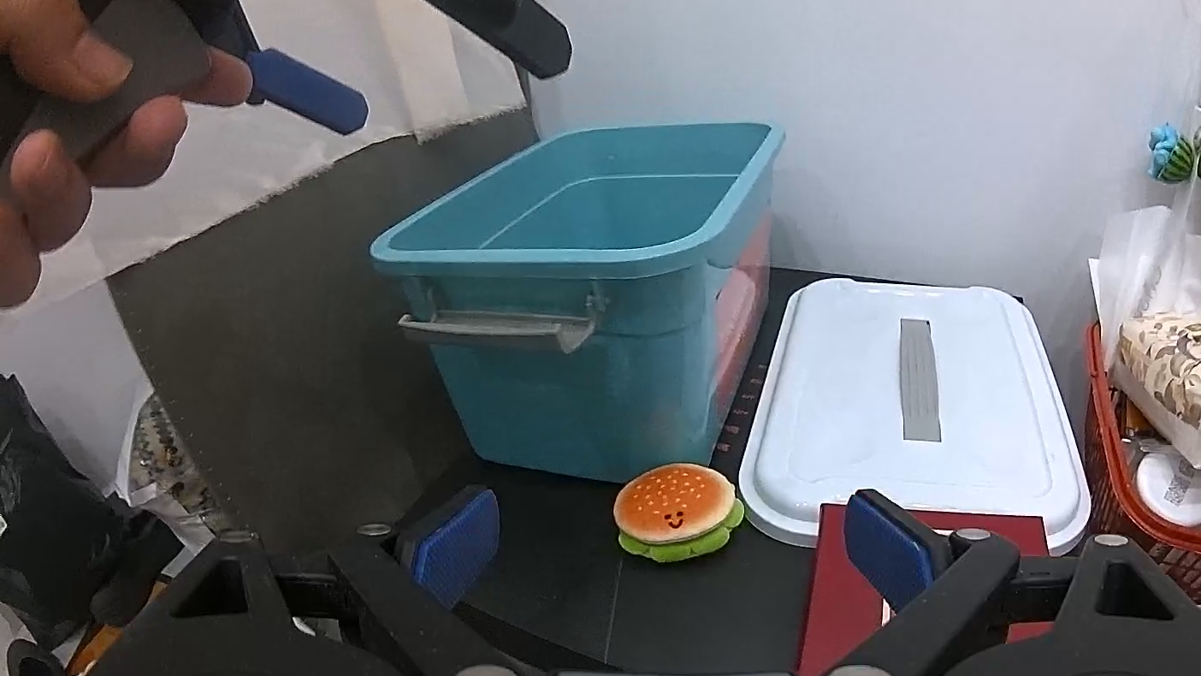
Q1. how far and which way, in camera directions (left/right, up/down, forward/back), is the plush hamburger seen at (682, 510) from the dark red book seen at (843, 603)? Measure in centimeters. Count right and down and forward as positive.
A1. [-6.3, -2.4, 6.8]

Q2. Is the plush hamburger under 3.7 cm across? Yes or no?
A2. no

